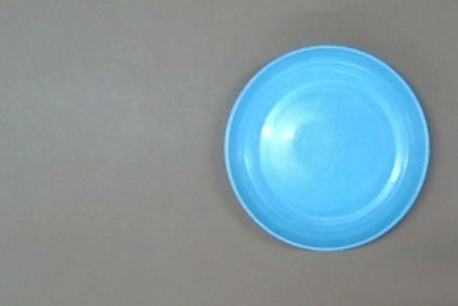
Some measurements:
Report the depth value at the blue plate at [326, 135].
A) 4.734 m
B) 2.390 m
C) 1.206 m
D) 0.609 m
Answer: D
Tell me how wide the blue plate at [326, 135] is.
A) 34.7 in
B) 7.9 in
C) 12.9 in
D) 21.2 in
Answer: B
